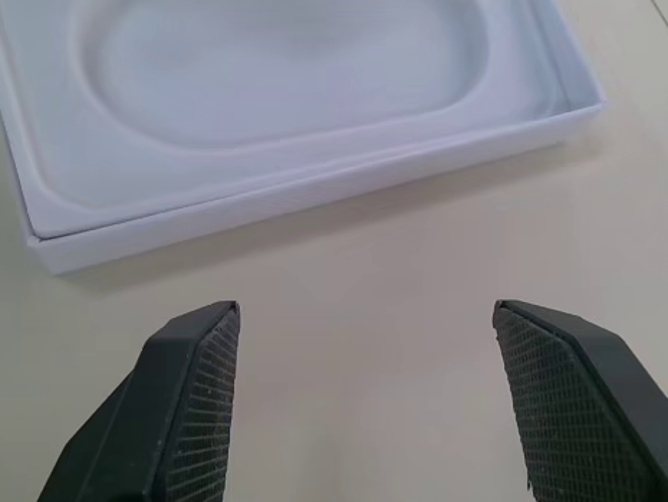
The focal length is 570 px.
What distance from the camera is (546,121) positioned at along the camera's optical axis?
19.4cm

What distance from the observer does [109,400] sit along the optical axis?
0.065m

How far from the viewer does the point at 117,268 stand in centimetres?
14.9

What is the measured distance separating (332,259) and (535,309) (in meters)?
0.083

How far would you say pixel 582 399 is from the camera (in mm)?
69

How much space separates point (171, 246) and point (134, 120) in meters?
0.040

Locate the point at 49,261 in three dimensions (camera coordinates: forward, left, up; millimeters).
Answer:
(140, 72, -3)

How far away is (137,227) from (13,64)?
63 mm

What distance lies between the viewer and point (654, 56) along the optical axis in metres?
0.243

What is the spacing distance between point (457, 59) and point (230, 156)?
97 mm

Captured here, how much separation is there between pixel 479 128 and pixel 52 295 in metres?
0.144

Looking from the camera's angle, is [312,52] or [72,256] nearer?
[72,256]

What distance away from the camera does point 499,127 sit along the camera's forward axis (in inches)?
7.88

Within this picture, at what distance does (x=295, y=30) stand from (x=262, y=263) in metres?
0.086

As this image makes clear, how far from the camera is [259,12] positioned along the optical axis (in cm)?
19.5

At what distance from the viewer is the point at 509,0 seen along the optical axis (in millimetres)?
222

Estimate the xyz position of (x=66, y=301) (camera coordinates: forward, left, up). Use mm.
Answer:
(143, 69, -13)

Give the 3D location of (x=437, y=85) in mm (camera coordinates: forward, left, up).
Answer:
(205, -36, 58)

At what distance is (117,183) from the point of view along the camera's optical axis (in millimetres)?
154

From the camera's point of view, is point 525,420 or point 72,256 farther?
point 72,256

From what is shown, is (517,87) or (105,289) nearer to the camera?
(105,289)

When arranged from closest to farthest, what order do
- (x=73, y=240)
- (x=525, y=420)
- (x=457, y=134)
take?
1. (x=525, y=420)
2. (x=73, y=240)
3. (x=457, y=134)

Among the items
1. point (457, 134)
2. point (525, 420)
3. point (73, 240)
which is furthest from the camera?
point (457, 134)
